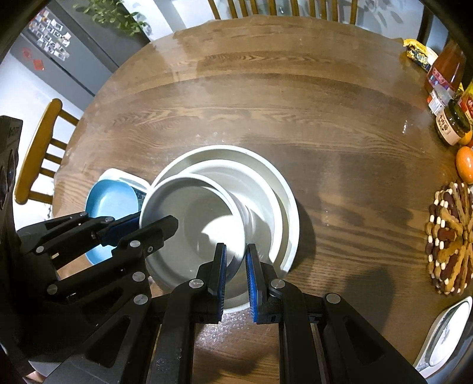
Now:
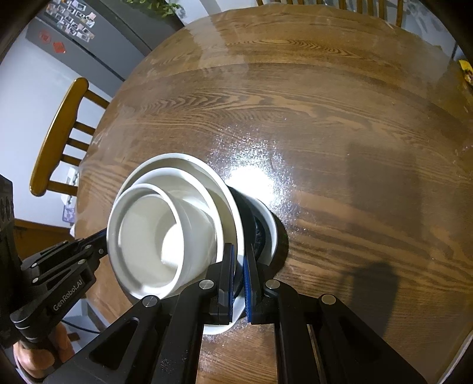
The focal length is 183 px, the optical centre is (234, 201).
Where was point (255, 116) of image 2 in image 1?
[165, 125]
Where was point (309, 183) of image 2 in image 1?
hidden
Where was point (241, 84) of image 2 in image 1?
[162, 102]
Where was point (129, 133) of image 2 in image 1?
[90, 147]
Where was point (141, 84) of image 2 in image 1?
[101, 105]
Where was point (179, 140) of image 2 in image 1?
[119, 149]
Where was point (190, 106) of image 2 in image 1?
[128, 123]
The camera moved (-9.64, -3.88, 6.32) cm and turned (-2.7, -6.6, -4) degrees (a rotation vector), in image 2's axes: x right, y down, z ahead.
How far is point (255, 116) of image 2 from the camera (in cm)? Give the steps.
Match in image 1: (165, 125)
Lens distortion: too large to triangulate
Depth by eye ≈ 19.9 cm
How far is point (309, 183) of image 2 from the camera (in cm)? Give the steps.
Match in image 1: hidden, so can't triangulate
Depth by eye ≈ 16.4 cm
